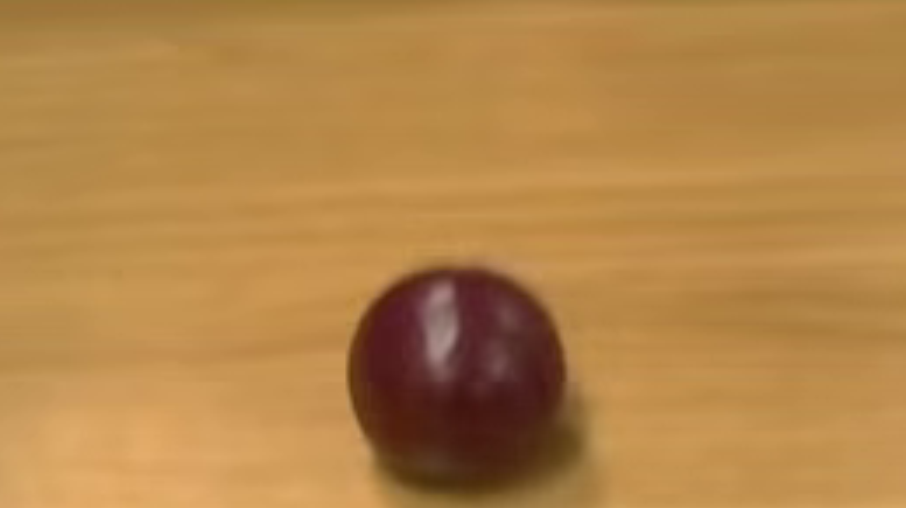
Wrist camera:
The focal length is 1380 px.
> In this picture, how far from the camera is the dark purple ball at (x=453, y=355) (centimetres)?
31.5
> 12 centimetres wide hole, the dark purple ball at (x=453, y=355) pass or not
Yes
